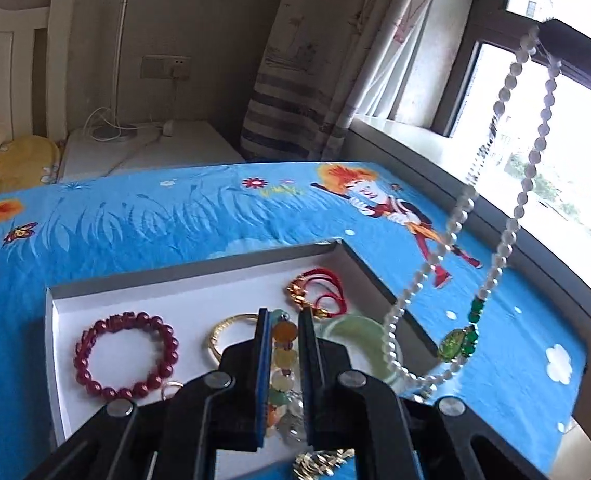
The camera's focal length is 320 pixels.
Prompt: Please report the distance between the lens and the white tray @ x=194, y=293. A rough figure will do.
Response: 27 cm.

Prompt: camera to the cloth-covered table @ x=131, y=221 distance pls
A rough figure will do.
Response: 33 cm.

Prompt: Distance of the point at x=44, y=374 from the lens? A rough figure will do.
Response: 16 cm.

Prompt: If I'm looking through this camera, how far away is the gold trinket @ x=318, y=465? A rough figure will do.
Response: 17 cm.

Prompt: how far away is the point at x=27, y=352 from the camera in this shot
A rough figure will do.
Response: 17 cm.

